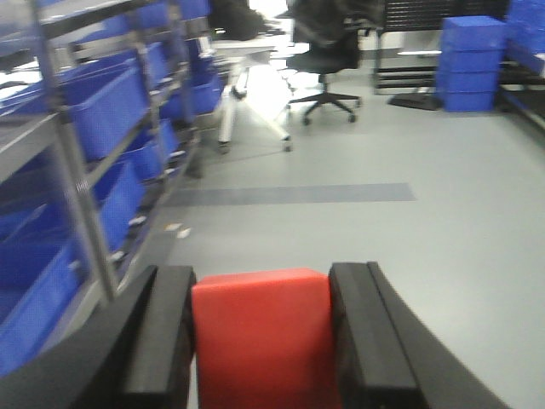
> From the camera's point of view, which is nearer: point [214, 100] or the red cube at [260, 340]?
The red cube at [260, 340]
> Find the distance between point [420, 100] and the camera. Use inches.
About 133.8 in
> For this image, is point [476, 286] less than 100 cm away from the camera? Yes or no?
No
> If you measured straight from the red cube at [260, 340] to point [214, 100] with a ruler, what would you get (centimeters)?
About 254.4 cm
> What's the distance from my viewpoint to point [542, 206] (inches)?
About 79.6 in
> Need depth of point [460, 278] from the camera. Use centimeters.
About 164.8 cm
